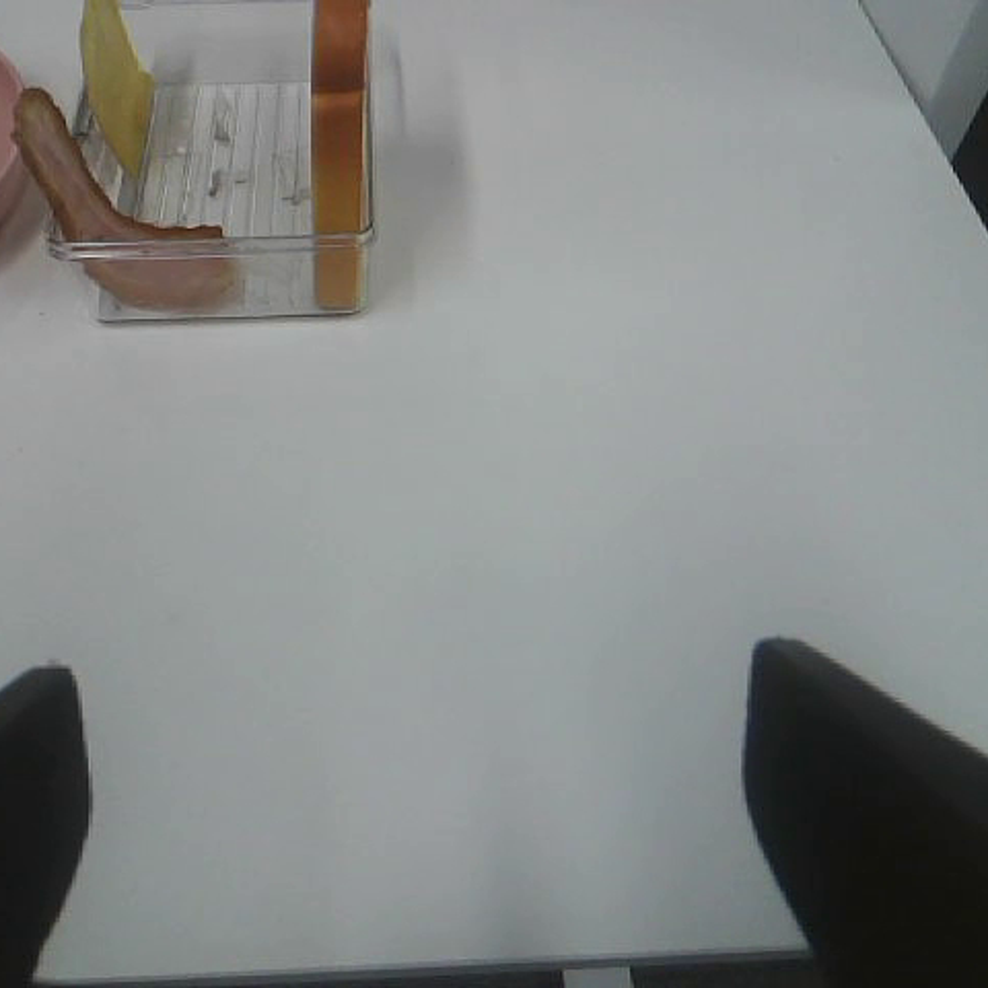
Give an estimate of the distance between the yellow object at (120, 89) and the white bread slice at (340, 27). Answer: 6.9 inches
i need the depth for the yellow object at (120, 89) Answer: 19.8 inches
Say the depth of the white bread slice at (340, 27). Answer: 14.6 inches
